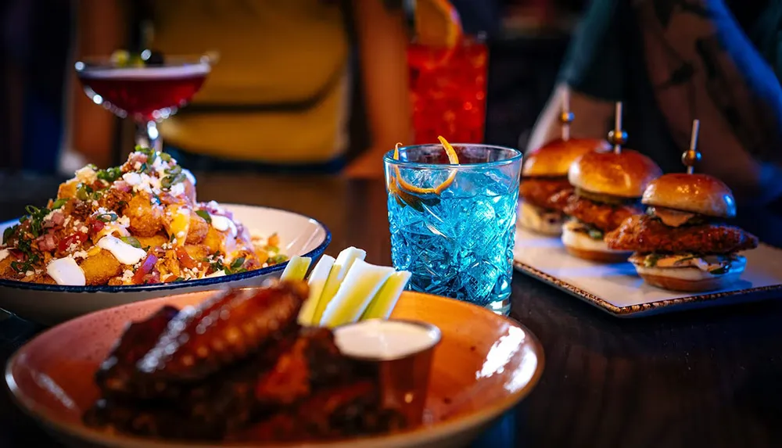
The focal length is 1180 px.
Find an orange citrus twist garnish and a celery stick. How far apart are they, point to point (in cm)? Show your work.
Orange citrus twist garnish: at (430, 190), depth: about 71.0 cm
Celery stick: at (355, 293), depth: about 63.0 cm
Offset across the image: about 7.1 cm
Depth offset = 71.0 - 63.0 = 8.0 cm
Straight-line distance = sqrt(offset across the image^2 + depth offset^2) = sqrt(7.1^2 + 8.0^2) = 10.7 cm
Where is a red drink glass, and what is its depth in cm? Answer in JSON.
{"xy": [143, 91], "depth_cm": 103.1}
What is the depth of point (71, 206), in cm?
74.9
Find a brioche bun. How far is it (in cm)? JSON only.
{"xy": [690, 277], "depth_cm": 78.3}
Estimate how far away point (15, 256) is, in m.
0.74
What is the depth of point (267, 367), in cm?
53.6
